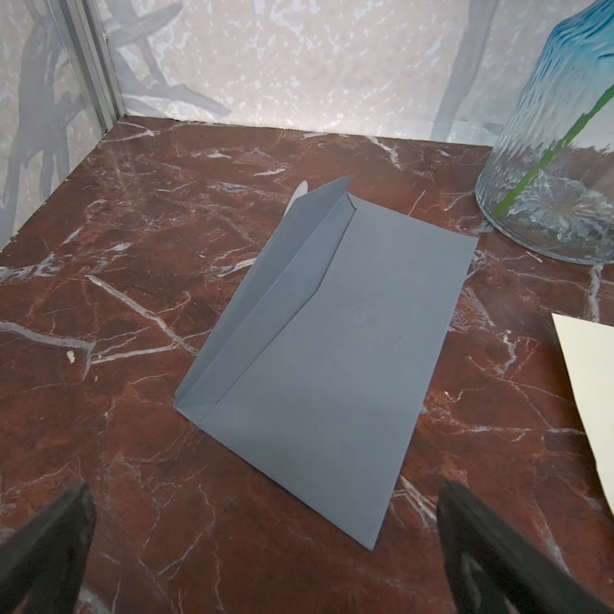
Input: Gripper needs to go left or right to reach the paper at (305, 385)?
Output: Should be right.
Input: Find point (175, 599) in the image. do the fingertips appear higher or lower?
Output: The fingertips are higher in the image.
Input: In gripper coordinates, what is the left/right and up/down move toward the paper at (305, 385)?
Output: It's 23 millimetres to the right and 35 millimetres down.
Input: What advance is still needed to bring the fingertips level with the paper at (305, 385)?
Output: Still 90 millimetres.
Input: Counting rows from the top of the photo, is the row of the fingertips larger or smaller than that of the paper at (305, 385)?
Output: The row number is larger for the fingertips.
